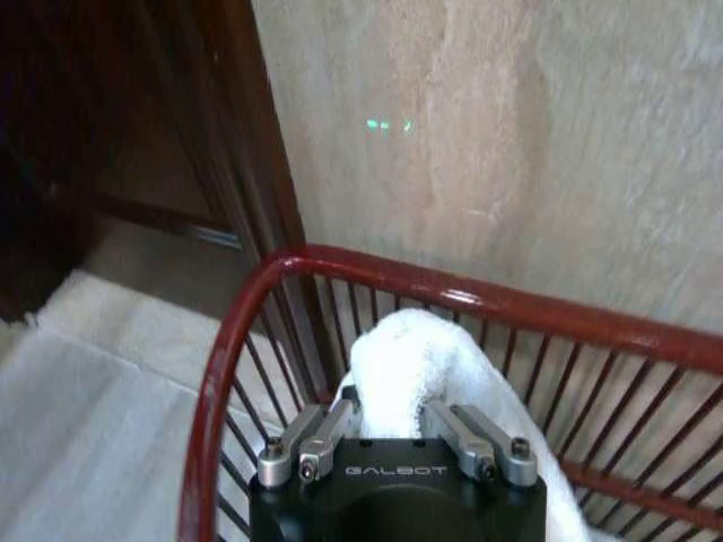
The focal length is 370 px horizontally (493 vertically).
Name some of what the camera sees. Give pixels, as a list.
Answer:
- round dark-red openwork wire hamper [233,349]
- white terry-cloth towel [411,366]

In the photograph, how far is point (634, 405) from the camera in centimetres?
27.6

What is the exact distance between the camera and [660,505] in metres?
0.309

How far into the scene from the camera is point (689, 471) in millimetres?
287
